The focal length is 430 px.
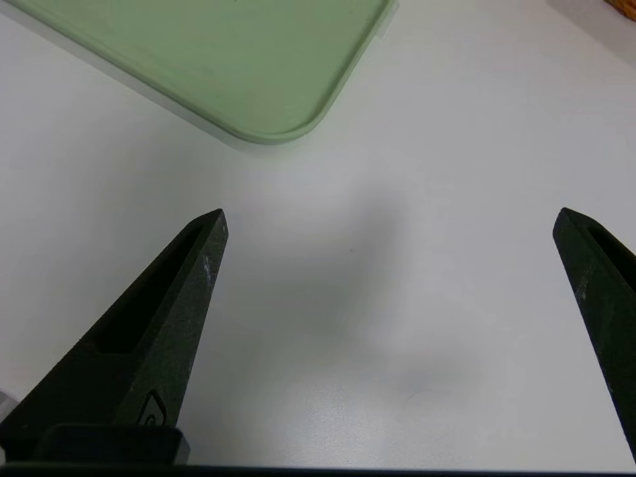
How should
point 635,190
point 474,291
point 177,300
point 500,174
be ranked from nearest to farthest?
1. point 177,300
2. point 474,291
3. point 500,174
4. point 635,190

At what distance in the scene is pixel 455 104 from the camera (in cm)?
25.9

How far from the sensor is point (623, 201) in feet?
0.888

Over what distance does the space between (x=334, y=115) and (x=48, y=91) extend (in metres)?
0.138

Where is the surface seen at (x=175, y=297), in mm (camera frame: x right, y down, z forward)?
(-28, 11, 86)

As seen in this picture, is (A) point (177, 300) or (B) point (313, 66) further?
(B) point (313, 66)

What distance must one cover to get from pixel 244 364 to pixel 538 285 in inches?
6.73

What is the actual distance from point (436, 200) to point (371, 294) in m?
0.067

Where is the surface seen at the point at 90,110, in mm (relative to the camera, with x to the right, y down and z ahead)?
(-107, -61, 211)

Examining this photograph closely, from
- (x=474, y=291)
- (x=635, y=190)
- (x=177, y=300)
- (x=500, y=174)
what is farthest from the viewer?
(x=635, y=190)

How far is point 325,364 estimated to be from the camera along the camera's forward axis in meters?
0.206

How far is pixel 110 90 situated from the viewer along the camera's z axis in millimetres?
216

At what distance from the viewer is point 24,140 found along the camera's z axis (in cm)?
20.2

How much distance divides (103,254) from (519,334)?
0.215m

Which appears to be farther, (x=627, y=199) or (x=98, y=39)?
(x=627, y=199)

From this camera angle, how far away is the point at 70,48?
0.216m

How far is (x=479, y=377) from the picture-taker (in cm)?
22.1

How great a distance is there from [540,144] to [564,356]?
132mm

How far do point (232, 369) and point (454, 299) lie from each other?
119 mm

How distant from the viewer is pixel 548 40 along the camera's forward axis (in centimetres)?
29.0

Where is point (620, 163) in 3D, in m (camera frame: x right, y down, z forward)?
(0.207, -0.052, 0.278)

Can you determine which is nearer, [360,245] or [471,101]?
[360,245]

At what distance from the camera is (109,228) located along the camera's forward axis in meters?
0.200
